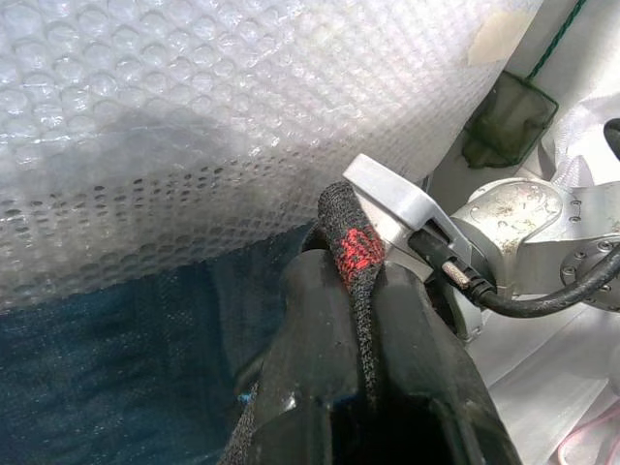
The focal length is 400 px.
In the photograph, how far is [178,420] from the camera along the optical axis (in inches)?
10.63

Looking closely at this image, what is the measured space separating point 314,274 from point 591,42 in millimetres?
493

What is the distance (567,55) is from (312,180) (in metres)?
0.38

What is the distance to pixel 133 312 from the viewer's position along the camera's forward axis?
226mm

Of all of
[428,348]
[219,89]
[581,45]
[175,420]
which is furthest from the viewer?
[581,45]

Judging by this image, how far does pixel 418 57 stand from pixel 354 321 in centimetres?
20.3

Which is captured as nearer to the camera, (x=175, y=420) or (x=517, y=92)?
(x=175, y=420)

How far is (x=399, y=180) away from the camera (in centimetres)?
14.0

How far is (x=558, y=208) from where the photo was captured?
197mm

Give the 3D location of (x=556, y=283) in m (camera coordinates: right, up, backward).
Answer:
(0.118, -0.025, -0.187)

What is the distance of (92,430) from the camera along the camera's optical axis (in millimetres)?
244

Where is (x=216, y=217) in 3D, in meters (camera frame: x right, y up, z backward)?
(-0.053, 0.008, -0.217)

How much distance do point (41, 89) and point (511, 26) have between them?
293 mm

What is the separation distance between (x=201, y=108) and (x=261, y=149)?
4.2 cm

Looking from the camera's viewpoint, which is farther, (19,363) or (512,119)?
(512,119)

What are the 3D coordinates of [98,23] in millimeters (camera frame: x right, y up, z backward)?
(-66, 64, -120)

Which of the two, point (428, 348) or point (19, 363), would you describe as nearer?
point (428, 348)

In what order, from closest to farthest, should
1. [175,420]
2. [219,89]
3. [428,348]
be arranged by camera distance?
[428,348]
[219,89]
[175,420]

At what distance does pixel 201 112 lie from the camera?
0.530ft

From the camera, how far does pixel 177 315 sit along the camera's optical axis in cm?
24.3

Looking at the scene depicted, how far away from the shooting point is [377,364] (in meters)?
0.06

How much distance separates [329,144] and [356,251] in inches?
6.37

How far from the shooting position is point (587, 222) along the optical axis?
18.5 cm
